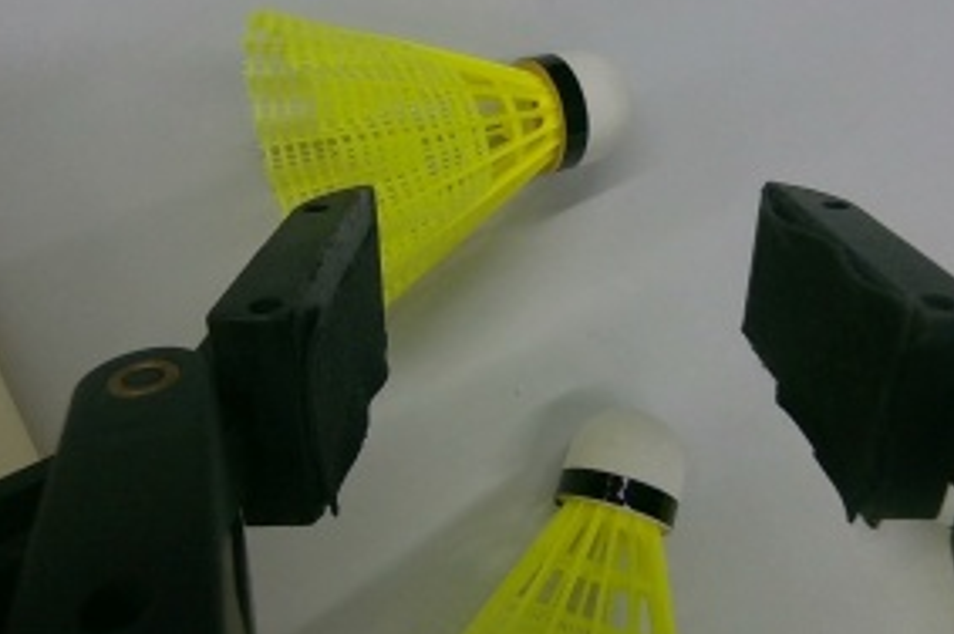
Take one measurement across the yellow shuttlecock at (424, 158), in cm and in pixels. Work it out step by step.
Real size ≈ 4.8 cm
Endpoints: (407, 287), (440, 50)
Size in the image = √((440 − 407)² + (287 − 50)²) = 239 px
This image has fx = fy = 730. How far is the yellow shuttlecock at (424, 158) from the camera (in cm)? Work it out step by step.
Depth = focal length × real size ÷ size in the image = 730 × 4.8 ÷ 239 = 14.7 cm
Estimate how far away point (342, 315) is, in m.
0.086
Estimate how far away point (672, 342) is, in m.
0.182
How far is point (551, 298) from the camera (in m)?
0.179
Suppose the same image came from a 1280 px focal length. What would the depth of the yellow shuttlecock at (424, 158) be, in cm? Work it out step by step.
Depth = focal length × real size ÷ size in the image = 1280 × 4.8 ÷ 239 = 25.7 cm
